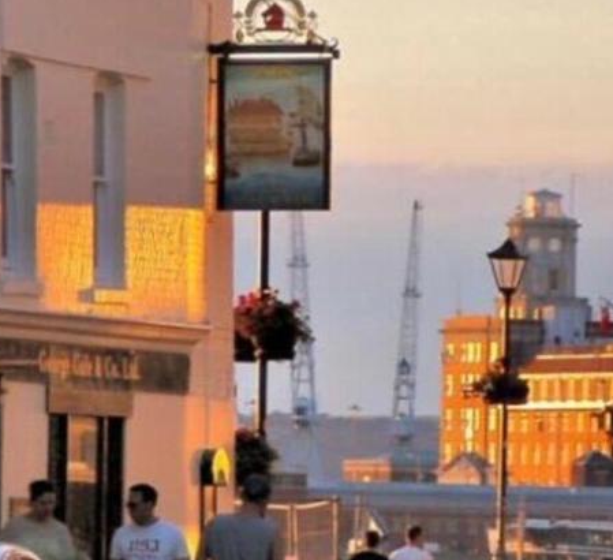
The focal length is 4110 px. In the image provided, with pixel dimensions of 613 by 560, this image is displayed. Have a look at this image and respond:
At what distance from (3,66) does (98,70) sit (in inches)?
75.4

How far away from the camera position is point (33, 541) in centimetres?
2905

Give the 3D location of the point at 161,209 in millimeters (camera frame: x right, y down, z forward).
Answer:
(-1525, -741, 43328)

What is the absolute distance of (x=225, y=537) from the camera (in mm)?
25602

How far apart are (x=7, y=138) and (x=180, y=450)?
15.6 feet

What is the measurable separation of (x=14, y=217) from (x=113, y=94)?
2.54 m

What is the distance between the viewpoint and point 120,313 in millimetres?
42647

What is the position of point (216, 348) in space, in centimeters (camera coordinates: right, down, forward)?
(-99, 76, 4537)

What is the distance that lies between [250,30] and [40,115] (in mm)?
4051

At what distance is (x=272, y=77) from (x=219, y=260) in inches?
104

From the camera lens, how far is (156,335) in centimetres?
4337

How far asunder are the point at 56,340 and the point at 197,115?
363cm

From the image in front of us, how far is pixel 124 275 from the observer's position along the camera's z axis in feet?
141

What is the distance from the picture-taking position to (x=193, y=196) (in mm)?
43789

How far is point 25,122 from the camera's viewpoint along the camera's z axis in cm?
4131

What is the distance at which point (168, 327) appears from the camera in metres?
43.5

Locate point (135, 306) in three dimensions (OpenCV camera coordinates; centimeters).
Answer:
(-178, 28, 4299)

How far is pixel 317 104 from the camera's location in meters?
42.6
